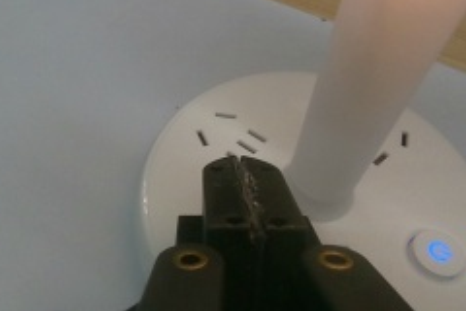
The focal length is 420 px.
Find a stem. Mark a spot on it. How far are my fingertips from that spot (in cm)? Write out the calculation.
Where the fingertips would meet: at (228, 195), depth: about 11.2 cm
Stem: at (377, 63), depth: about 8.4 cm
Forward = object depth - fingertip depth = 8.4 - 11.2 = -2.8 cm
Right of the fingertips: about 2.8 cm
Down from the fingertips: about -2.8 cm
Straight-line distance = sqrt(forward^2 + right^2 + down^2) = sqrt((-2.8)^2 + 2.8^2 + (-2.8)^2) = 4.8 cm
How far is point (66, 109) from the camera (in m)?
0.20
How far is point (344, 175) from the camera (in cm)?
11.8
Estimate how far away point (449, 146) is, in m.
0.15
